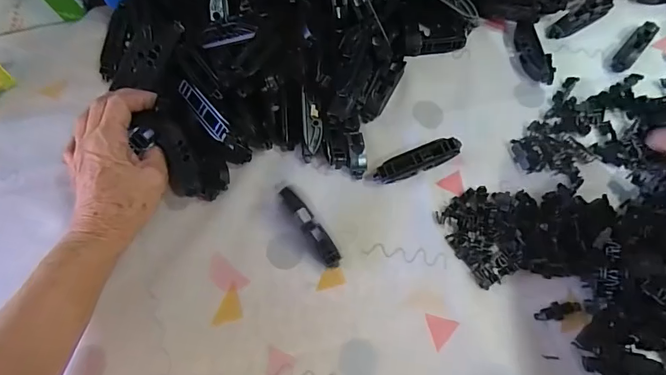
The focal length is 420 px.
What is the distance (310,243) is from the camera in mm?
358

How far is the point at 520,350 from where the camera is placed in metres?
0.322

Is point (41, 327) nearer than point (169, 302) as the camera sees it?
Yes

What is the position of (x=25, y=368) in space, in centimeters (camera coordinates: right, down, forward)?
(-19.2, 11.3, 26.1)

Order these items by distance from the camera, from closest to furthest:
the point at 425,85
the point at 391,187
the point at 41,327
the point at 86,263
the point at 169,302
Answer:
the point at 41,327
the point at 86,263
the point at 169,302
the point at 391,187
the point at 425,85

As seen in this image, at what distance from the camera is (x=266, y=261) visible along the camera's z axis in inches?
14.07

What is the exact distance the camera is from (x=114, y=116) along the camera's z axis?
341mm

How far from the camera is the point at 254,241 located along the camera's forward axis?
36.6 cm

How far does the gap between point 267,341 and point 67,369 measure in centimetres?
14.5

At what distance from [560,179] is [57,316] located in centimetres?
41.8

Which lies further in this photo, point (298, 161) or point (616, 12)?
point (616, 12)

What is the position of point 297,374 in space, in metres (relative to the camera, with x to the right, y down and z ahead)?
(-0.027, 0.143, 0.320)

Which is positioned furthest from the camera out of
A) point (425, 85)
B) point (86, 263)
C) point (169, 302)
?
point (425, 85)

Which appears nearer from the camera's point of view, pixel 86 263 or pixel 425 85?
pixel 86 263

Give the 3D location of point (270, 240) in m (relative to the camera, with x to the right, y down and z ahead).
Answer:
(-0.054, 0.046, 0.364)

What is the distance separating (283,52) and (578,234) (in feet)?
0.969

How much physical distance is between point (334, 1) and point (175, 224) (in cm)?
25.3

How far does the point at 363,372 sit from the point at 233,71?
26.8cm

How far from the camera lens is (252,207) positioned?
1.231 ft

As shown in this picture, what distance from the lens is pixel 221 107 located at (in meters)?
0.363

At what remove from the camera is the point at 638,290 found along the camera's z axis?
32.6cm

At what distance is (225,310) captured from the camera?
342mm

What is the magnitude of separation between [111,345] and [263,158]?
195mm
